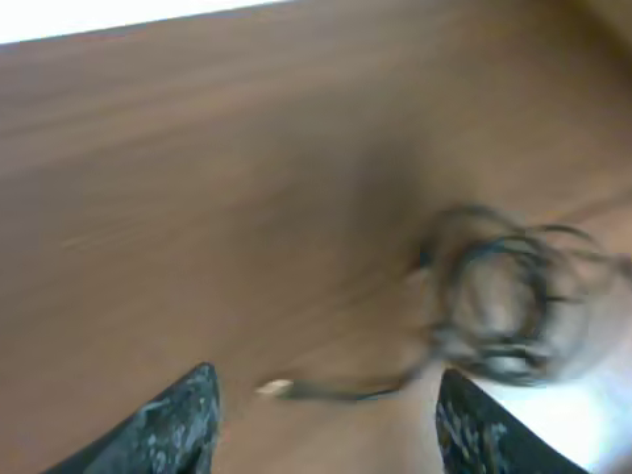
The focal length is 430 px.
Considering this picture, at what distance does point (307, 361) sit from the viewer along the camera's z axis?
0.378 m

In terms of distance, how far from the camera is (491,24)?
702mm

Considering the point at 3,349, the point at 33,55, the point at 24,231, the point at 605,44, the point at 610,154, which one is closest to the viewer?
the point at 3,349

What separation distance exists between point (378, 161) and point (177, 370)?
311 millimetres

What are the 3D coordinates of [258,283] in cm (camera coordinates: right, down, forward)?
(-5.3, 4.3, 40.0)

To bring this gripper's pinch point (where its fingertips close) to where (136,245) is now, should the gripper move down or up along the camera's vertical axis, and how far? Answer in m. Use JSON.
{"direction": "up", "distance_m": 0.026}

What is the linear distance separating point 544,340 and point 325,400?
252 millimetres

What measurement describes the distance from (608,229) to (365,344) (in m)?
0.392

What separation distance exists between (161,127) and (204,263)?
0.526 ft

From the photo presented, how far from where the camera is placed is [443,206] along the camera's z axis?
0.495 meters

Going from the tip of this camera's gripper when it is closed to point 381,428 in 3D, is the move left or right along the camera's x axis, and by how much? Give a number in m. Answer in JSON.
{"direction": "right", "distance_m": 0.053}

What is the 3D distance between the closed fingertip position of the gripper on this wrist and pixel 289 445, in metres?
0.284

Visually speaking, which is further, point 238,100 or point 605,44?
point 605,44

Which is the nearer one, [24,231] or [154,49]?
[24,231]

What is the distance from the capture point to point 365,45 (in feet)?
1.941

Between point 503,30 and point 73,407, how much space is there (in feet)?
2.570

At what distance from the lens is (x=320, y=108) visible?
1.698ft

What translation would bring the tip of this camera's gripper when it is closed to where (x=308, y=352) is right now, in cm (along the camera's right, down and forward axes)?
(-1.0, 6.9, 28.7)

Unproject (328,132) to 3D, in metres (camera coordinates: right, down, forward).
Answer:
(0.015, -0.123, 0.504)

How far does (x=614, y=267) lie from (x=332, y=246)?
371 mm

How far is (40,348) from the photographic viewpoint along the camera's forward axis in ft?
1.096

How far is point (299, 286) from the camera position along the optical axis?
408 mm

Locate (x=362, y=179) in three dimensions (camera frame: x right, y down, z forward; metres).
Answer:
(0.053, -0.065, 0.484)

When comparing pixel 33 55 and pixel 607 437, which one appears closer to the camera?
pixel 607 437

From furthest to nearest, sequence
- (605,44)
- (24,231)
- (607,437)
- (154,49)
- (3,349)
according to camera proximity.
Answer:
(605,44) > (154,49) > (607,437) > (24,231) > (3,349)

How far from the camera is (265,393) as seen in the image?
35.8 cm

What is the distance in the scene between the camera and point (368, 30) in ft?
1.996
